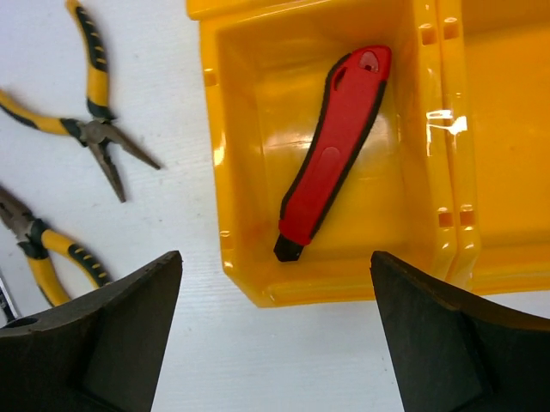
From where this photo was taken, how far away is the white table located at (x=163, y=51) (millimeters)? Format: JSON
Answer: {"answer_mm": 262}
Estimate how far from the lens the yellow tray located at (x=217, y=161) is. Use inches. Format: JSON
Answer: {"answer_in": 7.1}
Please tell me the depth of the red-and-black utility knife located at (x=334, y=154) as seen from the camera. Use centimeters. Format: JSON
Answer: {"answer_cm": 22.5}
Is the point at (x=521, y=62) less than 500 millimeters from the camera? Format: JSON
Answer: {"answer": true}
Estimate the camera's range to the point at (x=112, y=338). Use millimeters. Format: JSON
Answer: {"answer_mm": 88}
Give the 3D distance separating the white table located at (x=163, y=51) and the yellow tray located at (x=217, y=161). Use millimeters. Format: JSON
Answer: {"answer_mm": 140}
